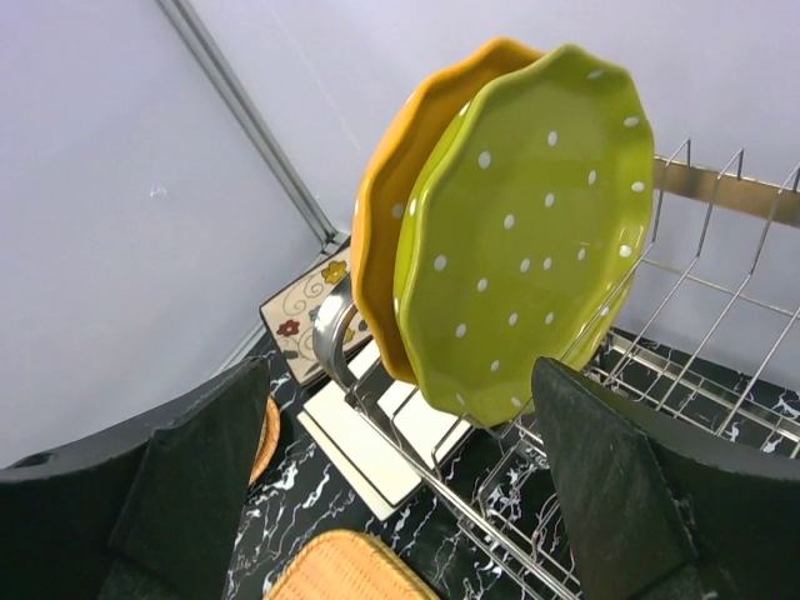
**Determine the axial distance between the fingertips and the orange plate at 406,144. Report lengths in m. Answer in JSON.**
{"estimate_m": 0.105}

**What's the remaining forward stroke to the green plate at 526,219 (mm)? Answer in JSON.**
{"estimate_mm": 115}

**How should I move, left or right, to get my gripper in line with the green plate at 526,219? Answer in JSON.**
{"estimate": "right"}

